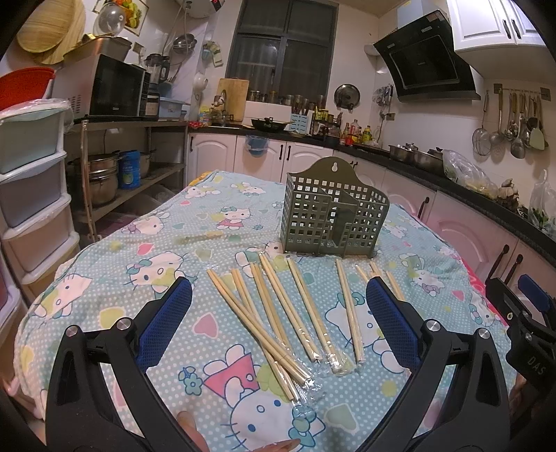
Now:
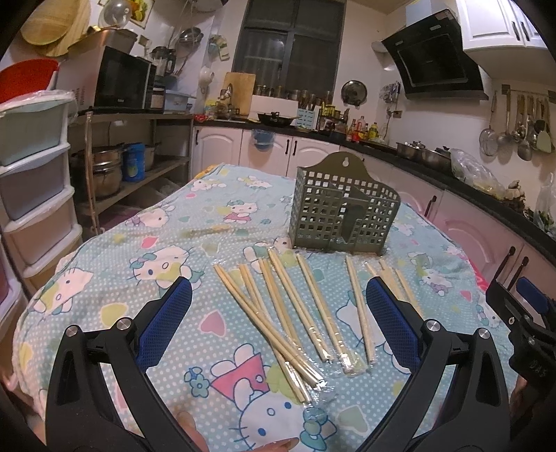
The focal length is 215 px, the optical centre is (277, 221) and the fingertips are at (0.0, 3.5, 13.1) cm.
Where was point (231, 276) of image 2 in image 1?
[224, 280]
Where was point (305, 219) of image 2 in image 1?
[296, 224]
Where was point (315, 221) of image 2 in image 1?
[305, 226]
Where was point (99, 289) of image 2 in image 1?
[97, 294]
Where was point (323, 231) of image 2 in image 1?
[313, 235]
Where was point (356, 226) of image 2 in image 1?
[345, 229]
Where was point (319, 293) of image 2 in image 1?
[309, 296]
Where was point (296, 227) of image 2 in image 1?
[287, 232]
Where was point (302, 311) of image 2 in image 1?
[292, 313]
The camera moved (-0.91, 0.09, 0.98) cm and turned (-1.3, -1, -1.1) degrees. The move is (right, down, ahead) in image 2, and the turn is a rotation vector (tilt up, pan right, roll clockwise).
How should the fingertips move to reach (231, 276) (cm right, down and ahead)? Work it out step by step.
In image 1: (224, 280)
Lens distortion: small
Corrected for the turn = (224, 280) rotated by (1.3, 1, 1.1) degrees = (227, 274)
Parallax in x = 227 − 231 = -4 px, too small to triangulate
Estimated depth ≈ 25.9 cm
Right of the camera ≈ -5.7 cm
Down from the camera ≈ 6.8 cm
Offset = (right, down, depth) − fingertips = (-5.7, 6.8, 25.9) − (0.0, 3.5, 13.1) = (-5.7, 3.3, 12.8) cm
Between the fingers? no
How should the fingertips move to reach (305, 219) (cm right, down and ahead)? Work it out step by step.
In image 1: (296, 224)
Lens distortion: small
Corrected for the turn = (296, 224) rotated by (1.3, 1, 1.1) degrees = (300, 220)
Parallax in x = 300 − 305 = -5 px, too small to triangulate
Estimated depth ≈ 33.0 cm
Right of the camera = (x − centre x) × depth ÷ focal length = (305 − 277) × 33.0 ÷ 215 = 4.3 cm
Down from the camera = (y − centre y) × depth ÷ focal length = (219 − 221) × 33.0 ÷ 215 = -0.3 cm
Offset = (right, down, depth) − fingertips = (4.3, -0.3, 33.0) − (0.0, 3.5, 13.1) = (4.3, -3.8, 19.9) cm
Between the fingers? no
